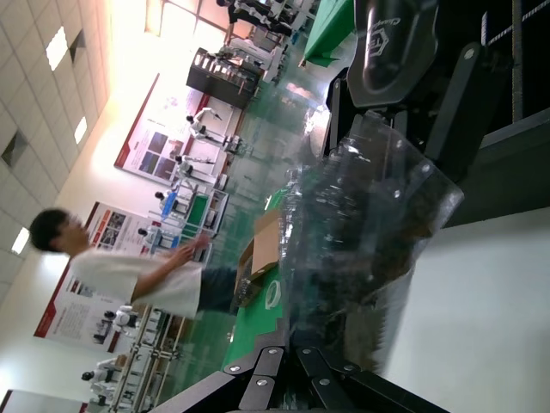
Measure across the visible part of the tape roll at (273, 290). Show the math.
Physical size ≈ 8.8 cm
Opposite edges: (273, 280), (273, 307)
Apparent size = 307 - 280 = 27 px
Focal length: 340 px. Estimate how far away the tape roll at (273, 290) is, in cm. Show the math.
Depth = focal length × physical size / apparent size = 340 × 8.8 / 27 = 110.8 cm
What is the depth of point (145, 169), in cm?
762.2
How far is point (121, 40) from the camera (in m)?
7.239
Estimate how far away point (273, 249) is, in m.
1.180
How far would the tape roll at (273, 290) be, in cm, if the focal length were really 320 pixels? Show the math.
Depth = focal length × physical size / apparent size = 320 × 8.8 / 27 = 104.3 cm
